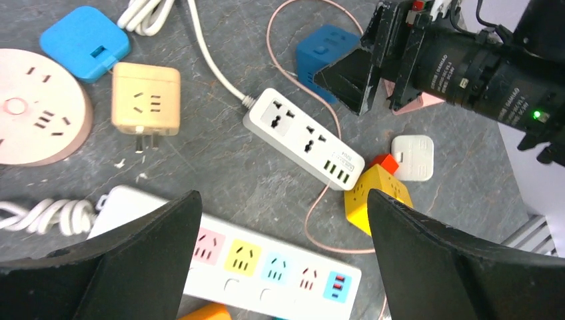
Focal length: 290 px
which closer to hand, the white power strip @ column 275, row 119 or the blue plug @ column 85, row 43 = The white power strip
